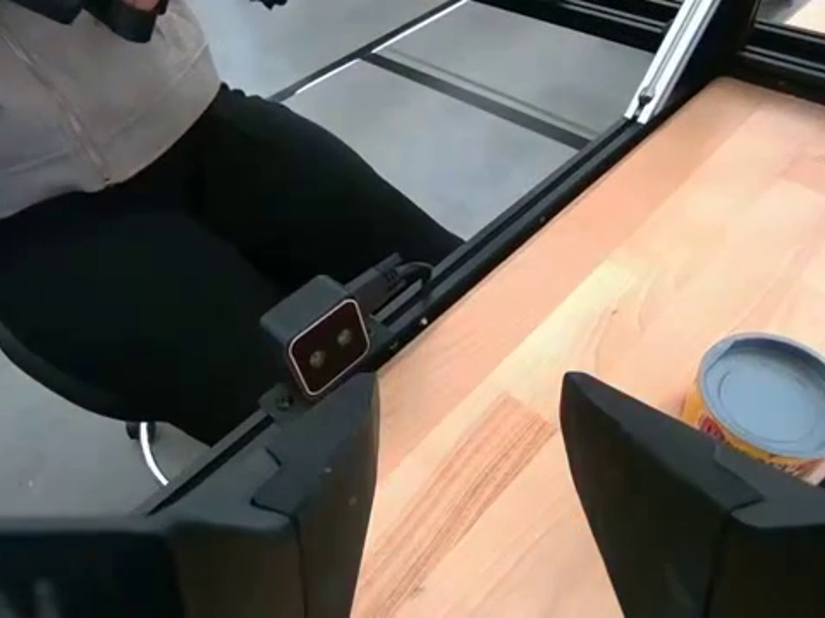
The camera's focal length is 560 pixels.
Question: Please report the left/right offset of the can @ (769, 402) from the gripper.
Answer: Close to 14.3 centimeters to the right.

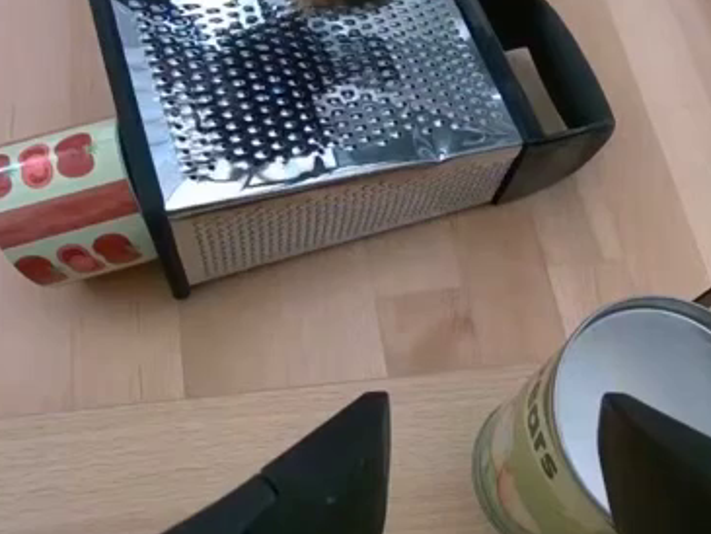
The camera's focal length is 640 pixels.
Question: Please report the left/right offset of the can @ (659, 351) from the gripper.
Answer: Close to 5.0 centimeters to the right.

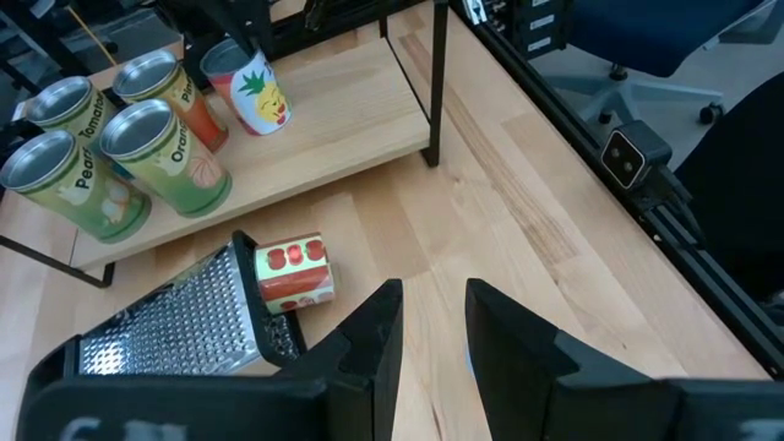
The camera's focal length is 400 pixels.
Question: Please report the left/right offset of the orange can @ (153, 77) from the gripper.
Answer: Close to 25.5 centimeters to the left.

